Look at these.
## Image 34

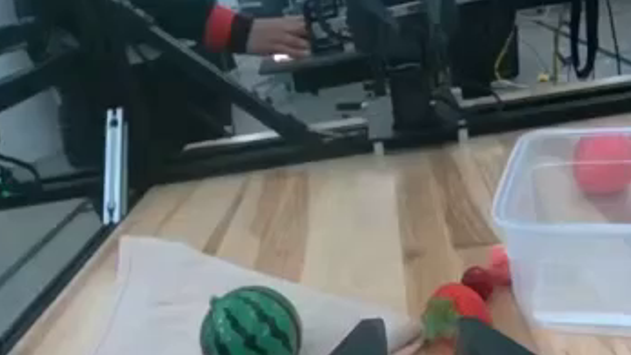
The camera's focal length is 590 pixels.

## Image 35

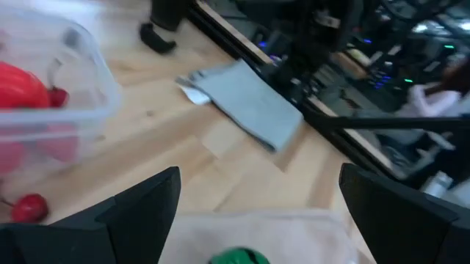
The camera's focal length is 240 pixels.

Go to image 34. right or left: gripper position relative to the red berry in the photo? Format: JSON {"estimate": "left"}
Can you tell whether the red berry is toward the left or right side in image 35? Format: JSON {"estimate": "left"}
